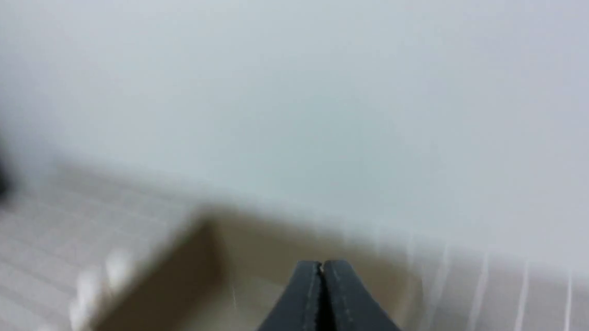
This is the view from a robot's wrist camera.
**Depth reading at the blurred box located at (x=173, y=285)? Measure in inches.**
21.8 in

**Which one is more distant from the lens: the spot at pixel (x=276, y=145) or the spot at pixel (x=293, y=269)?**
The spot at pixel (x=276, y=145)

**please estimate depth for the spot at pixel (x=334, y=1)
Measure in inches.**
20.1 in

**From the spot at pixel (x=334, y=1), how far is the blurred box located at (x=173, y=285)? Measure in inches.**
14.6 in

**Give the depth of the spot at pixel (x=91, y=216) relative to the camera. Measure in inches.**
33.8 in

